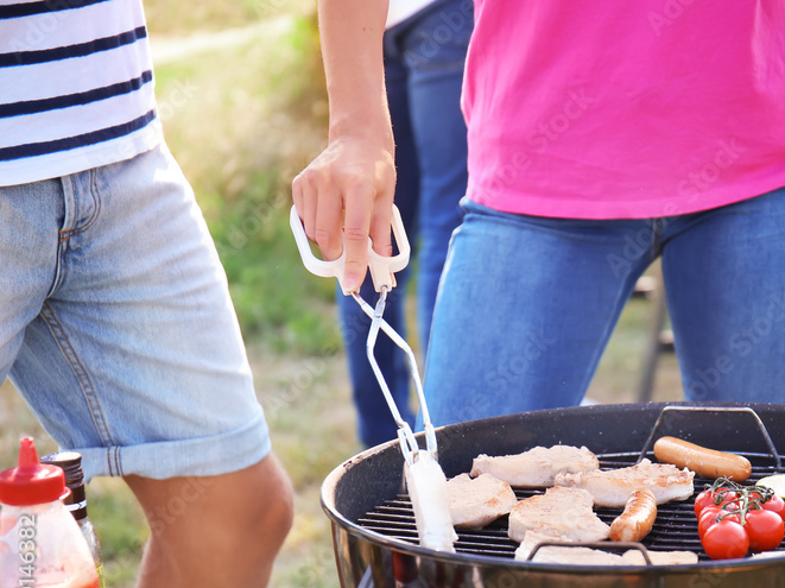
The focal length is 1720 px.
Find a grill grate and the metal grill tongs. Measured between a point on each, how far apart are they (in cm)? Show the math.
Grill grate: pixel (681, 513), depth ≈ 140.6 cm
Metal grill tongs: pixel (415, 456), depth ≈ 131.4 cm
Difference in the image plane ≈ 21.4 cm
Depth difference = 140.6 − 131.4 = 9.2 cm
Straight-line distance = √(difference in the image plane² + depth difference²) = √(21.4² + 9.2²) = 23.3 cm
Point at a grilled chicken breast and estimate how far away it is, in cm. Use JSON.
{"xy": [631, 482], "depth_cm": 140.4}
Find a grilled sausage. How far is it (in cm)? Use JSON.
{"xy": [702, 460], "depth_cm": 146.0}
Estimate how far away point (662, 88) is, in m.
1.54
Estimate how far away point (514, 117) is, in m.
1.56
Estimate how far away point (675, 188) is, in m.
1.56
